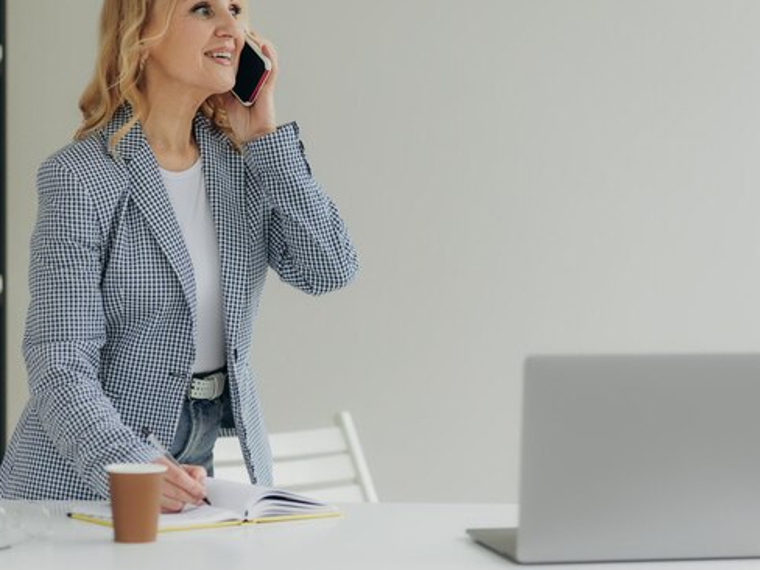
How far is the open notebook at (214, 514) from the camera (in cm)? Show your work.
Opposite edges: (66, 515), (305, 497)
Physical size ≈ 31.3 cm
Apparent size = √((305 − 66)² + (515 − 497)²) = 240 px
Focal length ≈ 2560 px
Distance = focal length × physical size / apparent size = 2560 × 31.3 / 240 = 333.9 cm
